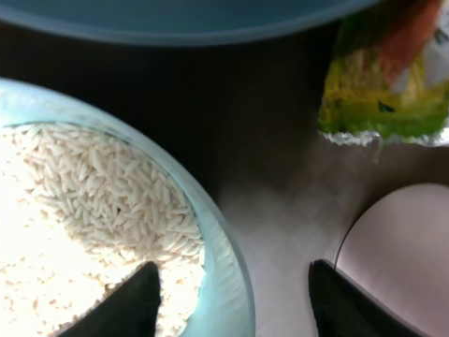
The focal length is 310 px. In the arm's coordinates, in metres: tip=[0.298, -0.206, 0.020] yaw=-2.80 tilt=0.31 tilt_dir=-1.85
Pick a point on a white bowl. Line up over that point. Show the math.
White bowl: pixel (218, 248)
Going straight down, the gripper lands at: (226, 257)
Gap right in the image ≈ -0.002 m
Gap up in the image ≈ 0.002 m
Image right, in the arm's axes = (cos(yaw), sin(yaw)) = (cos(-2.80), sin(-2.80)) = (-0.942, -0.335)
Image up, in the arm's axes = (-sin(yaw), cos(yaw)) = (0.335, -0.942)
Move = gap right * image right + gap up * image up = -0.002 * (-0.942, -0.335) + 0.002 * (0.335, -0.942) = (0.003, -0.001) m
Goal = tip + move = (0.298, -0.206) + (0.003, -0.001) = (0.301, -0.207) m
Length of the move = sqrt(0.003^2 + (-0.001)^2) = 0.003 m
Lined up already (within 0.02 m)? 0.003 < 0.02, so yes
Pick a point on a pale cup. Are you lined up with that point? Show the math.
Pale cup: pixel (440, 253)
Going straight down, the gripper lands at: (226, 257)
Gap right in the image ≈ 0.064 m
Gap up in the image ≈ 0.008 m
Image right, in the arm's axes = (cos(yaw), sin(yaw)) = (cos(-2.80), sin(-2.80)) = (-0.942, -0.335)
Image up, in the arm's axes = (-sin(yaw), cos(yaw)) = (0.335, -0.942)
Move = gap right * image right + gap up * image up = 0.064 * (-0.942, -0.335) + 0.008 * (0.335, -0.942) = (-0.058, -0.029) m
Goal = tip + move = (0.298, -0.206) + (-0.058, -0.029) = (0.240, -0.235) m
Length of the move = sqrt((-0.058)^2 + (-0.029)^2) = 0.065 m
Lined up (within 0.02 m)? 0.065 >= 0.02, so no
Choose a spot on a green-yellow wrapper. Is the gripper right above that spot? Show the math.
Green-yellow wrapper: pixel (401, 84)
Going straight down, the gripper lands at: (226, 257)
Gap right in the image ≈ 0.033 m
Gap up in the image ≈ 0.057 m
Image right, in the arm's axes = (cos(yaw), sin(yaw)) = (cos(-2.80), sin(-2.80)) = (-0.942, -0.335)
Image up, in the arm's axes = (-sin(yaw), cos(yaw)) = (0.335, -0.942)
Move = gap right * image right + gap up * image up = 0.033 * (-0.942, -0.335) + 0.057 * (0.335, -0.942) = (-0.012, -0.065) m
Goal = tip + move = (0.298, -0.206) + (-0.012, -0.065) = (0.286, -0.271) m
Length of the move = sqrt((-0.012)^2 + (-0.065)^2) = 0.066 m
Lined up (within 0.02 m)? 0.066 >= 0.02, so no
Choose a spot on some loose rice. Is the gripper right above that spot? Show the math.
Loose rice: pixel (45, 215)
Going straight down, the gripper lands at: (226, 257)
Gap right in the image ≈ -0.058 m
Gap up in the image ≈ 0.017 m
Image right, in the arm's axes = (cos(yaw), sin(yaw)) = (cos(-2.80), sin(-2.80)) = (-0.942, -0.335)
Image up, in the arm's axes = (-sin(yaw), cos(yaw)) = (0.335, -0.942)
Move = gap right * image right + gap up * image up = -0.058 * (-0.942, -0.335) + 0.017 * (0.335, -0.942) = (0.060, 0.003) m
Goal = tip + move = (0.298, -0.206) + (0.060, 0.003) = (0.358, -0.203) m
Length of the move = sqrt(0.060^2 + 0.003^2) = 0.060 m
Lined up (within 0.02 m)? 0.060 >= 0.02, so no
